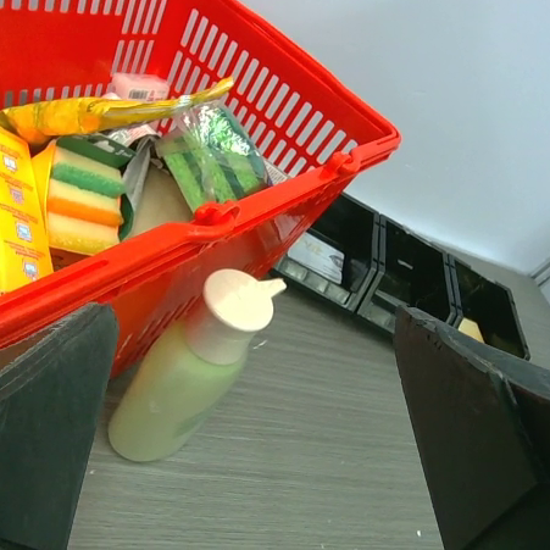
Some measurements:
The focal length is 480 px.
Does the width of the pale green soap bottle exceed 2 cm?
Yes
Depth reading at the pale green soap bottle, in cm?
31 cm
